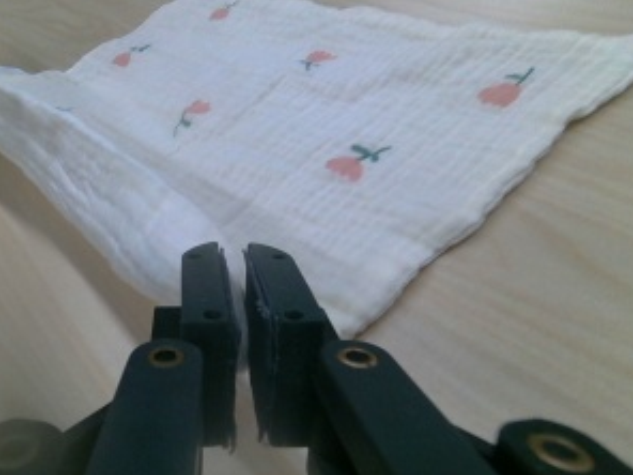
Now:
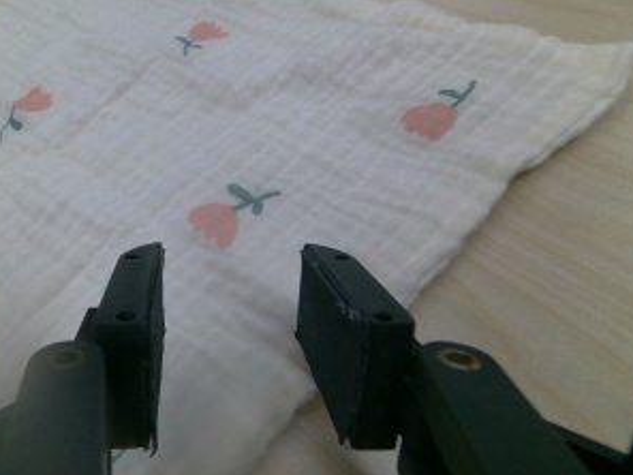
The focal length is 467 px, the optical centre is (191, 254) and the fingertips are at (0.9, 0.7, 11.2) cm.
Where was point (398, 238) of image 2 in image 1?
[484, 164]
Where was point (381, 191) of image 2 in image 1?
[467, 140]
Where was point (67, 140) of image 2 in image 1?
[226, 129]
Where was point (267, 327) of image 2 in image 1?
[393, 223]
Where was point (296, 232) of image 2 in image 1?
[405, 169]
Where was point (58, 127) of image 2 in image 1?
[218, 122]
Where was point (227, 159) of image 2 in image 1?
[348, 131]
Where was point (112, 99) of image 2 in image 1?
[256, 102]
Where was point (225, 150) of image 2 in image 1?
[346, 126]
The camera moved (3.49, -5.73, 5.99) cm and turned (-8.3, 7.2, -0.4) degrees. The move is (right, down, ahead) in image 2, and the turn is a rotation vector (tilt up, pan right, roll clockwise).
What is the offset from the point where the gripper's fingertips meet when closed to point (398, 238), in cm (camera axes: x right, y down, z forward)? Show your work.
Same point in image 1: (484, 164)
Lens distortion: small
With the camera's turn undone = (484, 164) rotated by (8.3, -7.2, 0.4) degrees = (418, 102)
Disparity in y = 102 - 238 = -136 px
Pixels from centre = 102 - 254 = -152 px
Depth = (focal length * move down - pixels from centre * move ahead) / disparity = (467 * (-5.73) - (-152) * 5.99) / (-136) = (-2675.91 - (-910.48)) / (-136) = -1765.43 / (-136) = 13.0 cm
Right of the camera = (x - centre x) * depth / focal length = (398 - 191) * 13.0 / 467 = 5.8 cm
Down from the camera = (y - centre y) * depth / focal length = (238 - 254) * 13.0 / 467 = -0.4 cm
Offset = (right, down, depth) - fingertips = (5.8, -0.4, 13.0) - (0.9, 0.7, 11.2) = (4.9, -1.1, 1.8) cm
Is that point where the fingertips would close? no
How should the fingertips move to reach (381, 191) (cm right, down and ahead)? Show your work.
Same point in image 1: (467, 140)
Lens distortion: small
With the camera's turn undone = (467, 140) rotated by (8.3, -7.2, 0.4) degrees = (404, 77)
Disparity in y = 77 - 191 = -114 px
Pixels from centre = 77 - 254 = -177 px
Depth = (focal length * move down - pixels from centre * move ahead) / disparity = (467 * (-5.73) - (-177) * 5.99) / (-114) = (-2675.91 - (-1060.23)) / (-114) = -1615.68 / (-114) = 14.2 cm
Right of the camera = (x - centre x) * depth / focal length = (381 - 191) * 14.2 / 467 = 5.8 cm
Down from the camera = (y - centre y) * depth / focal length = (191 - 254) * 14.2 / 467 = -1.9 cm
Offset = (right, down, depth) - fingertips = (5.8, -1.9, 14.2) - (0.9, 0.7, 11.2) = (4.9, -2.6, 3.0) cm
Is that point where the fingertips would close? no
